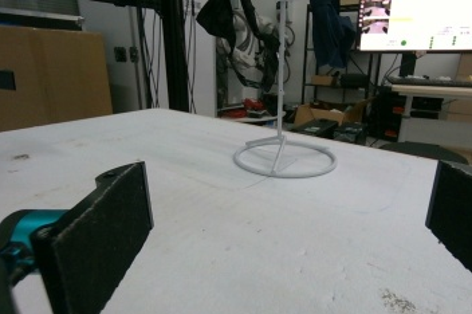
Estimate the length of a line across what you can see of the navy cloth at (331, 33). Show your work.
Physical span ≈ 3.9 cm
Edge pixels: (312, 35), (354, 32)
Apparent span = √((354 − 312)² + (35 − 32)²) = 42 px
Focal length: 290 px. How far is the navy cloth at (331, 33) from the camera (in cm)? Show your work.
Distance = focal length × physical span ÷ apparent span = 290 × 3.9 ÷ 42 = 26.9 cm
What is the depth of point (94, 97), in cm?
186.0
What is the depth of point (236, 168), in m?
0.362
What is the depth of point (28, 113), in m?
1.611
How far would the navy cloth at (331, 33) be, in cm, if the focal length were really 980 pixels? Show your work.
Distance = focal length × physical span ÷ apparent span = 980 × 3.9 ÷ 42 = 91.0 cm
